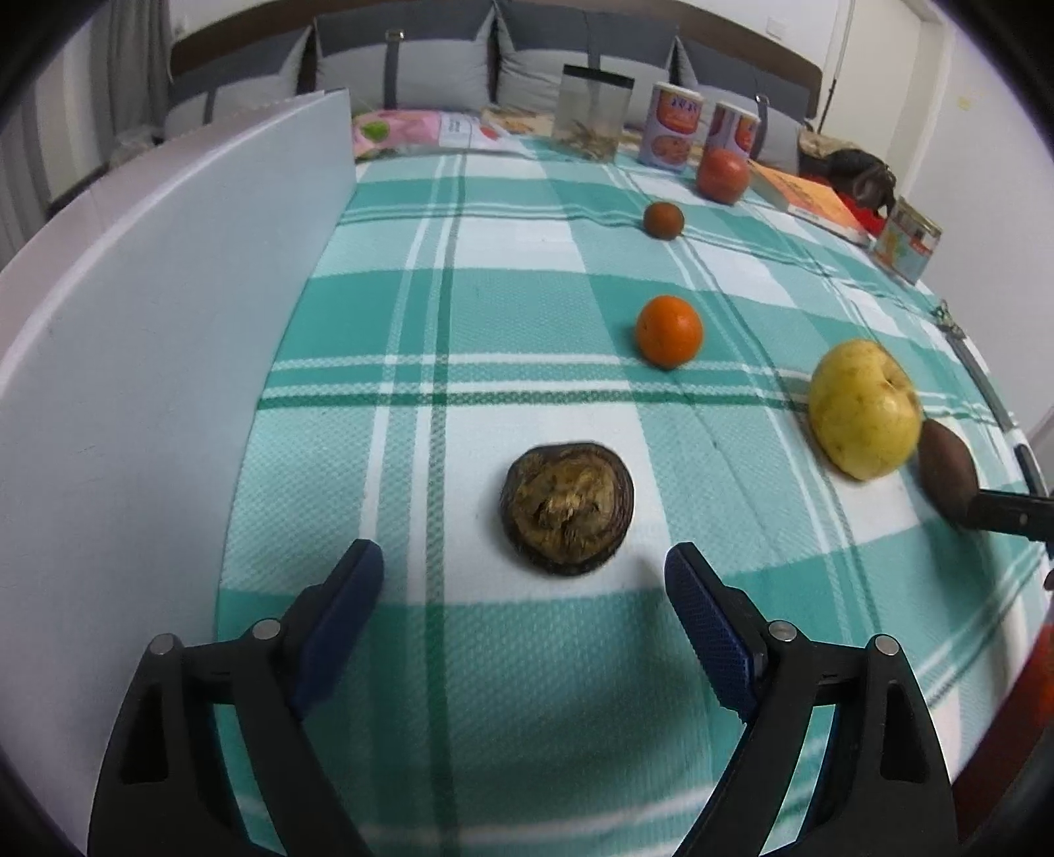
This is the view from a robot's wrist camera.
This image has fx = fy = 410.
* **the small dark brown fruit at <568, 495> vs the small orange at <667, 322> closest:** the small dark brown fruit
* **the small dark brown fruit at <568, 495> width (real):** 1.6 inches
